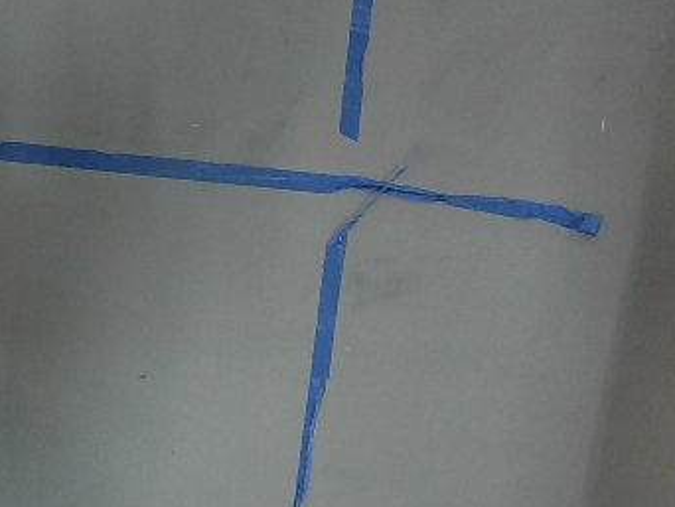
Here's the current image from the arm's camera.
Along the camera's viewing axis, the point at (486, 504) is 49.2 cm out.
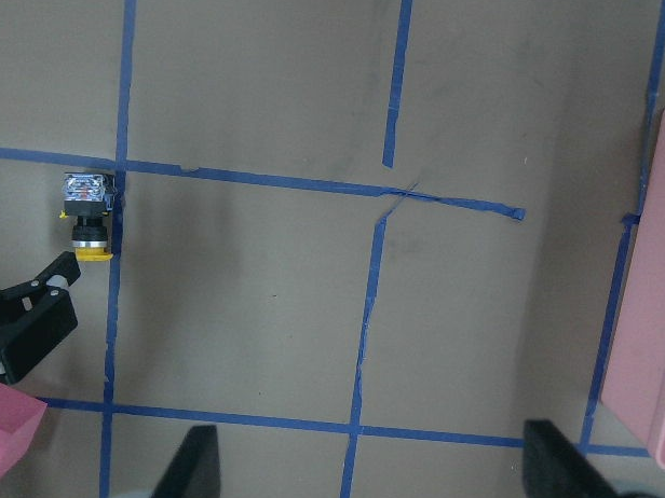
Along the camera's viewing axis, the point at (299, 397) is 49.0 cm out.
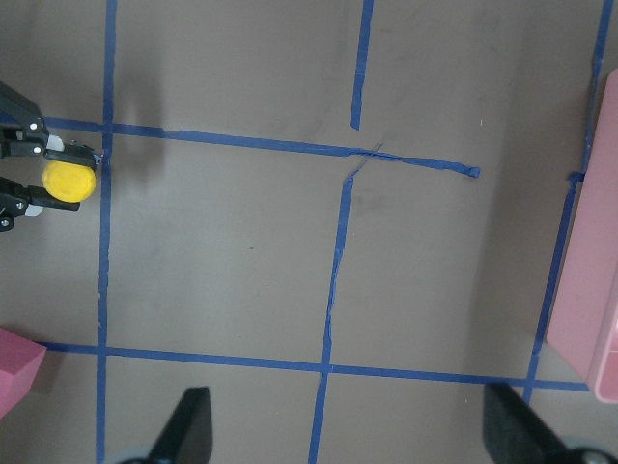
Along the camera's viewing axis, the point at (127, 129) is 44.1 cm out.
